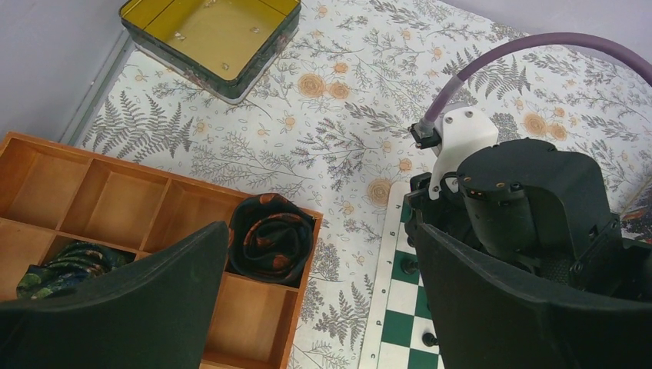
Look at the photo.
> How far does the board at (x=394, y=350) sit to either side of the jaws (cm)?
right by 8.2 cm
> On which side, left or right, of the fingers is the wooden tray at (x=78, y=195)?
left
> Robot, is the black pawn at (x=427, y=340) under 48 cm from your finger tips? Reply YES or NO.
YES
> Determine if the dark cloth at (x=270, y=227) is positioned left of the end effector. Reply YES or NO.
YES
